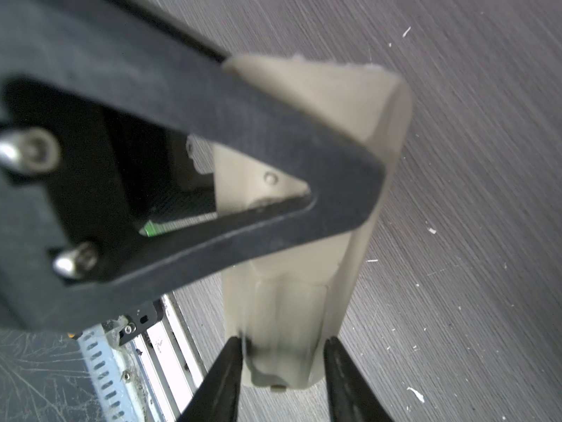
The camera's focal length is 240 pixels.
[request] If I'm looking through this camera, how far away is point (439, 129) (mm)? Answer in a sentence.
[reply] Point (439, 129) has a depth from the camera of 214 mm.
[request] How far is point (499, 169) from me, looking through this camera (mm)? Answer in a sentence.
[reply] Along the camera's viewing axis, point (499, 169) is 201 mm out.
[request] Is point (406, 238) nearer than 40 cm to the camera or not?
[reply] yes
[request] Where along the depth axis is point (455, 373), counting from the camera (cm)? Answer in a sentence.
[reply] The depth of point (455, 373) is 19.9 cm.
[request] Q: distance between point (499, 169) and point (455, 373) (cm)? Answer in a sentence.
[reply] Between point (499, 169) and point (455, 373), the distance is 16.9 cm.
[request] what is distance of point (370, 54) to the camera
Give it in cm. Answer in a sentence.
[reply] Looking through the camera, point (370, 54) is about 23.1 cm away.
